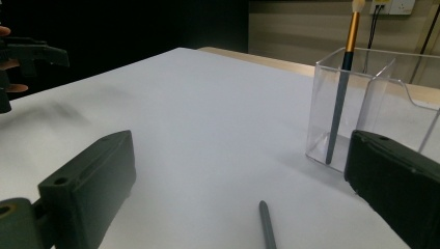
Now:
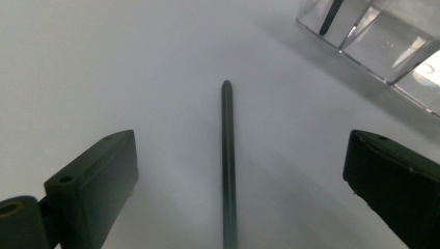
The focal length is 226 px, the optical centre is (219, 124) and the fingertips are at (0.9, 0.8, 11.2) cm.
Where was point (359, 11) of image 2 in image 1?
[347, 146]
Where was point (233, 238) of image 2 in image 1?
out of view
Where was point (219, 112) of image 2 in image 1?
[259, 226]
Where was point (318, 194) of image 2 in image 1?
out of view
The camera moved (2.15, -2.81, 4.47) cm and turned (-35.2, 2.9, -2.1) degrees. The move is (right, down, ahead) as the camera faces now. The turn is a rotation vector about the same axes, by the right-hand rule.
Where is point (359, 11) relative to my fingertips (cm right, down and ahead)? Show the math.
In image 1: (347, 146)
Lens distortion: small
Without the rotation = (347, 146) rotated by (35.2, -2.9, 2.1) degrees = (350, 3)
Disparity in x = 350 - 359 = -9 px, too small to triangulate
Estimated depth ≈ 16.9 cm
Right of the camera ≈ 10.6 cm
Down from the camera ≈ -8.6 cm
Offset = (right, down, depth) - fingertips = (10.6, -8.6, 16.9) - (0.9, 0.8, 11.2) = (9.7, -9.4, 5.7) cm
Would closing now pinch that exact spot? no
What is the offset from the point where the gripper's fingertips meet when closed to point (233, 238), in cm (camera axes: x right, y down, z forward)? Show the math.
In image 1: out of view, so can't triangulate
Estimated depth ≈ 12.1 cm
Right of the camera = (x - centre x) * depth / focal length = (233 - 219) * 12.1 / 226 = 0.7 cm
Down from the camera = (y - centre y) * depth / focal length = (238 - 124) * 12.1 / 226 = 6.1 cm
Offset = (right, down, depth) - fingertips = (0.7, 6.1, 12.1) - (0.9, 0.8, 11.2) = (-0.2, 5.3, 0.9) cm
Would closing now pinch that exact spot? no
